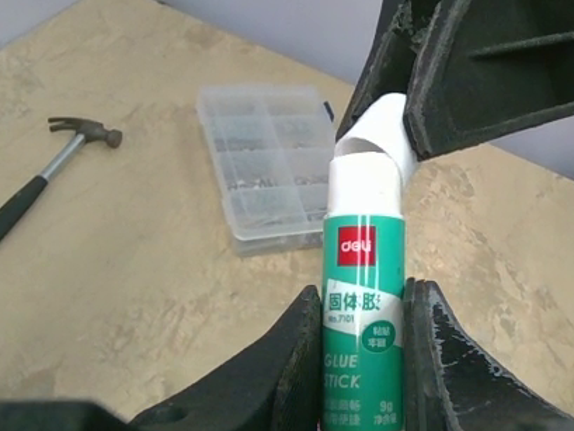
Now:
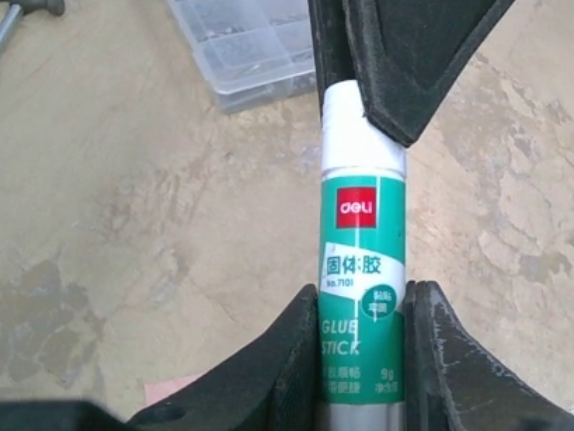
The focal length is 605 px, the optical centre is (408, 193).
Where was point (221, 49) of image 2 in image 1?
[246, 198]
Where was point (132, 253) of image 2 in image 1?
[125, 375]
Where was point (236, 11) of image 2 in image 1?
[267, 166]
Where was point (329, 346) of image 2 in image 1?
moved
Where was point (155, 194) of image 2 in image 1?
[159, 322]
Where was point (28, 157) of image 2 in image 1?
[55, 270]
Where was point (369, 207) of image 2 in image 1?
moved
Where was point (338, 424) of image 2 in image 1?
moved
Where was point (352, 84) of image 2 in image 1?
moved
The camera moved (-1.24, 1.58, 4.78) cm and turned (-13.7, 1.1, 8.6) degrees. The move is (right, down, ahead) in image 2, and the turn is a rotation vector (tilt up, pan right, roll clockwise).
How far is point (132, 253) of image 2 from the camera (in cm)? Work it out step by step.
Same point in image 1: (125, 375)
Lens distortion: small
Corrected for the turn = (125, 375) rotated by (13.7, -1.1, -8.6) degrees = (144, 265)
Parallax in x = 144 − 132 = 12 px
Pixels from centre = 144 − 408 = -264 px
Depth = (focal length × move right − pixels from centre × move ahead) ÷ parallax = (605 × (-1.24) − (-264) × 4.78) ÷ 12 = (-750.2 − (-1261.92)) ÷ 12 = 511.72 ÷ 12 = 42.6 cm
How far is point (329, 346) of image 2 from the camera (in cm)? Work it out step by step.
Same point in image 1: it moved, so can't triangulate
Depth ≈ 12.3 cm
